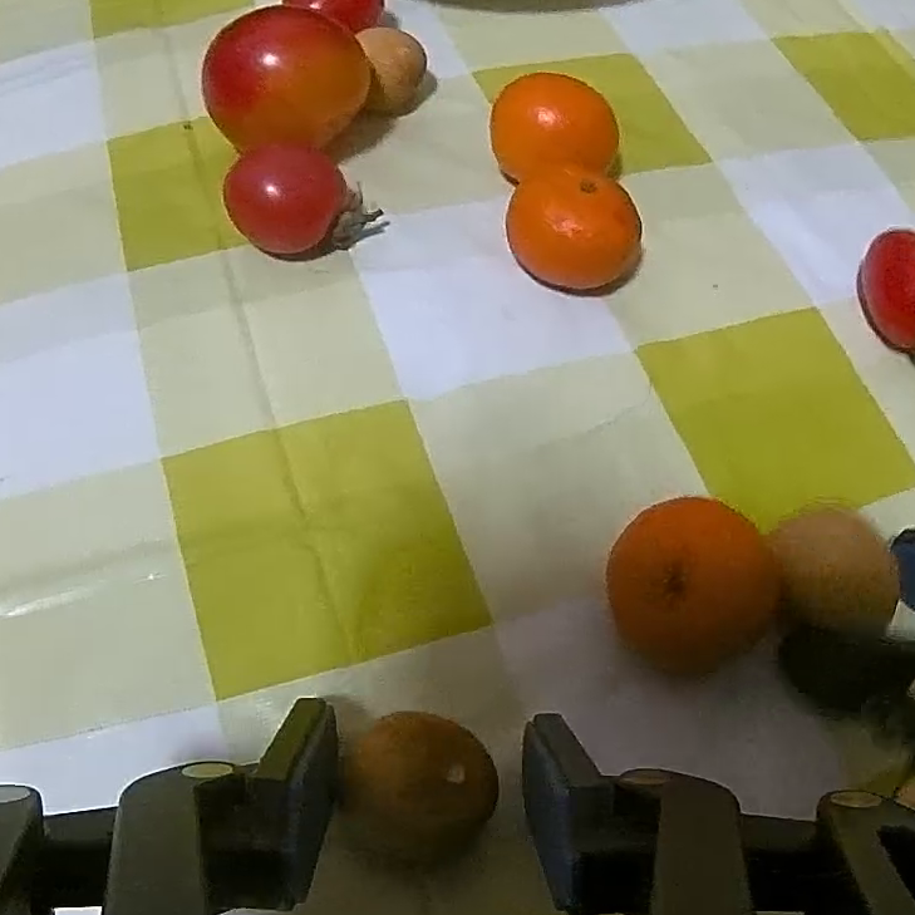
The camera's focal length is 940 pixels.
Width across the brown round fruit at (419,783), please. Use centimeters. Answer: 2.6cm.
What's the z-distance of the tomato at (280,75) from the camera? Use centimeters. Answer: 21.2cm.
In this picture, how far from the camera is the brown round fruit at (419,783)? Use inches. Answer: 5.8in.
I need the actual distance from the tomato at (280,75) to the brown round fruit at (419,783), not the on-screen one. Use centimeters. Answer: 16.9cm.
